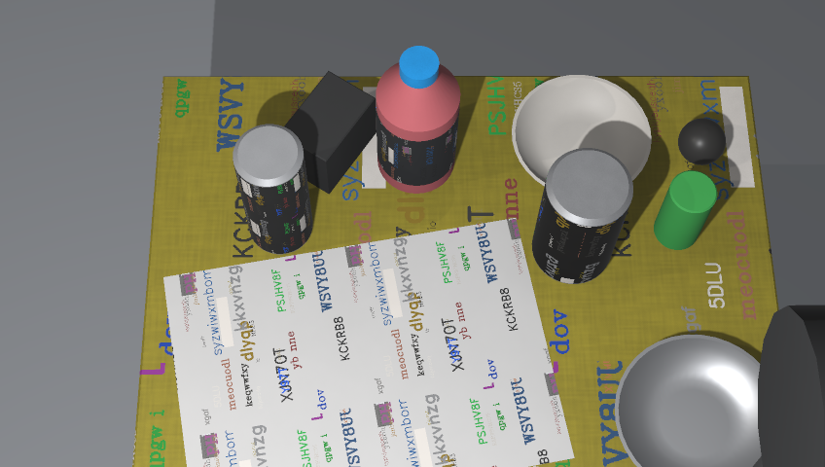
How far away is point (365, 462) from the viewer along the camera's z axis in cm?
104.7

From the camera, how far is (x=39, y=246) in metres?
1.921

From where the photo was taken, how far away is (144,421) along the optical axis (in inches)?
41.66

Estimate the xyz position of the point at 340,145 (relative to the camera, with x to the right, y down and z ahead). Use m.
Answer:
(-0.058, -0.072, 1.097)

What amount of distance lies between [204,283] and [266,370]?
0.092m

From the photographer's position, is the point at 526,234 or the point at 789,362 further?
the point at 526,234

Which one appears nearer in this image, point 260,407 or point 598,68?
point 260,407

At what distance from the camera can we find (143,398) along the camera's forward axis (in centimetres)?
106.6

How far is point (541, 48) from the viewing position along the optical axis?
6.784ft

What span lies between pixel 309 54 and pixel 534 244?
3.376 feet

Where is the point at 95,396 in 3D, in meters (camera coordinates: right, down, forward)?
(-0.430, 0.221, 1.831)

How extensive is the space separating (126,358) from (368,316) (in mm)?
844

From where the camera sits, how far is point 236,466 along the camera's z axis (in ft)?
3.425

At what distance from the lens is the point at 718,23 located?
2090 millimetres

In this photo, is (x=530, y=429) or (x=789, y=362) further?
(x=530, y=429)

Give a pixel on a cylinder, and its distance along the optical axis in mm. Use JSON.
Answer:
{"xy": [685, 209], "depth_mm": 1057}

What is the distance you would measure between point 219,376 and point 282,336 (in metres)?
0.060

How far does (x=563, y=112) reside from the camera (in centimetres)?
117.1
